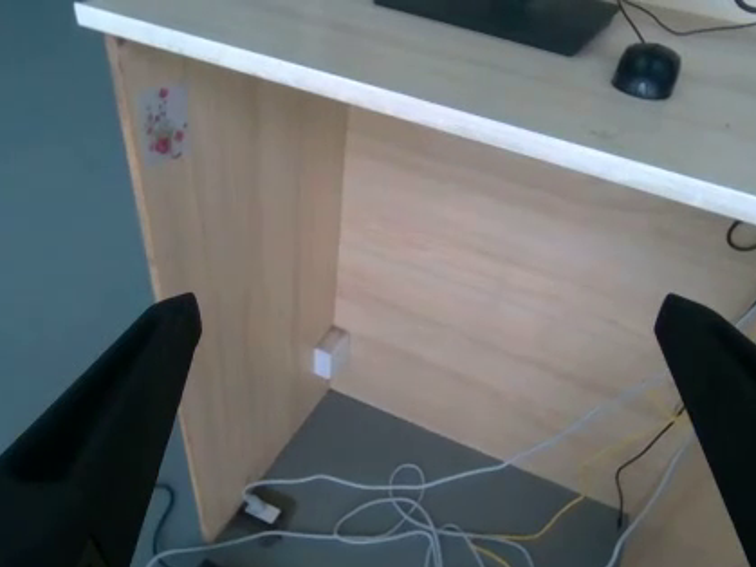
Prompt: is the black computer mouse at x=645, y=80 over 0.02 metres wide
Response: Yes

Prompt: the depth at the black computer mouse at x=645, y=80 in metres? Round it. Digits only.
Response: 0.47

